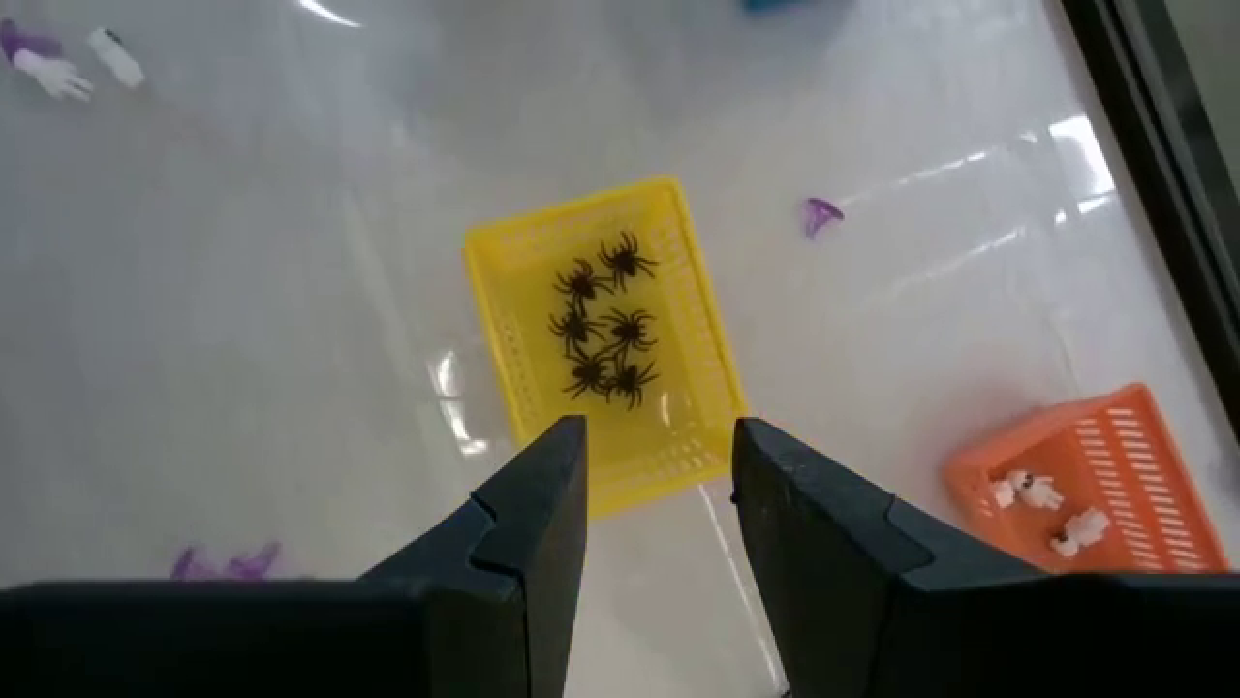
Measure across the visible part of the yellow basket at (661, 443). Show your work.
Real size ≈ 15.3 cm
Edge pixels: (569, 203), (652, 498)
Size in pixels = sqrt((652 - 569)^2 + (498 - 203)^2) = 306 px
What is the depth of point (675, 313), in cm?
36.0
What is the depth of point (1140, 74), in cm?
40.0
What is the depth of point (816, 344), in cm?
38.1
